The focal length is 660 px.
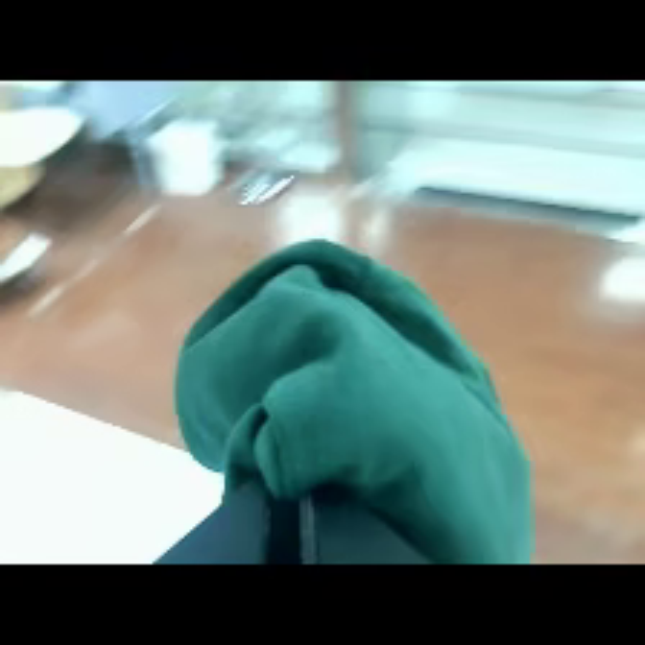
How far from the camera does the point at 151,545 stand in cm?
74.9

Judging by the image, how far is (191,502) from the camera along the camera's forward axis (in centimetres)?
78.9
